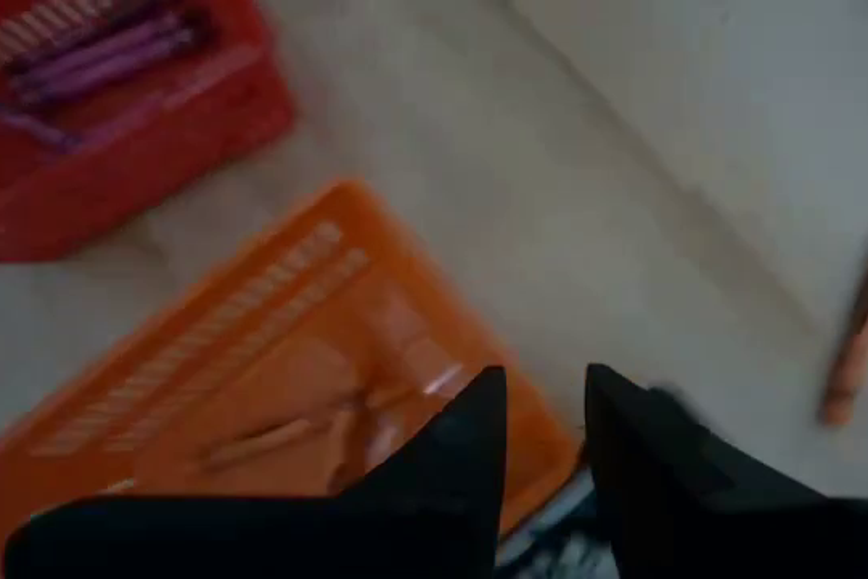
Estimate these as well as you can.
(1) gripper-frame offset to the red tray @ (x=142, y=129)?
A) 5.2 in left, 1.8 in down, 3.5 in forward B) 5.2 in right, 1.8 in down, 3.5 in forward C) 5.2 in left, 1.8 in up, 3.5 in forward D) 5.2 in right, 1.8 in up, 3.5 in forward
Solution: C
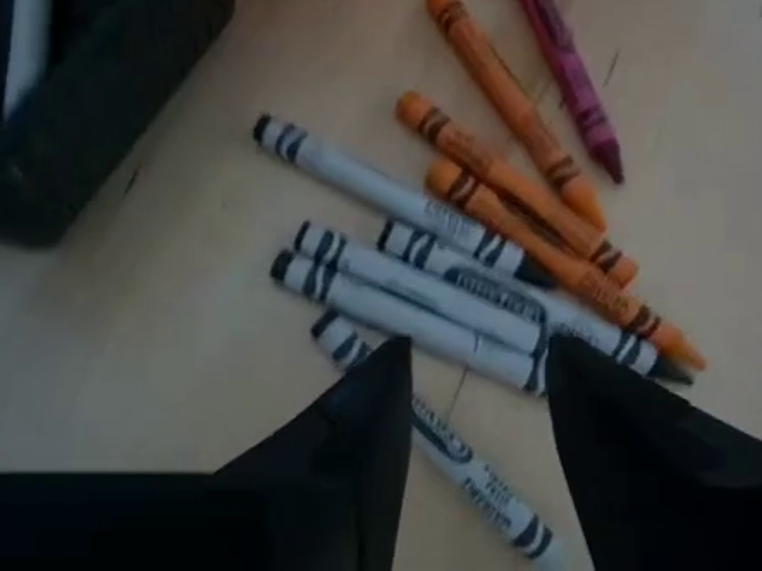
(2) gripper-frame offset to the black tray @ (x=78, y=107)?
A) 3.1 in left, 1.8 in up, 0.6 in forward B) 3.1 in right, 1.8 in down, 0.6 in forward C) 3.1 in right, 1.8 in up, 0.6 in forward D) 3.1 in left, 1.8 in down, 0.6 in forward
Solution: A
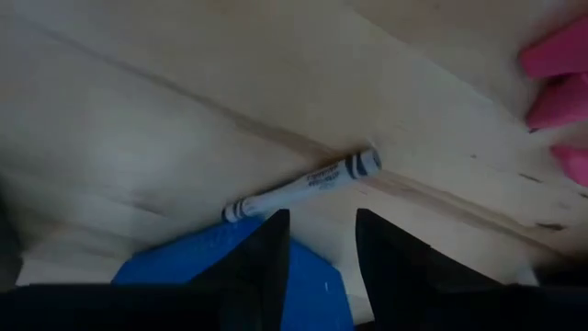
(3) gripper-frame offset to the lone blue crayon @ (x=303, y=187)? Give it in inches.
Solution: 0.3 in left, 0.2 in up, 0.6 in forward
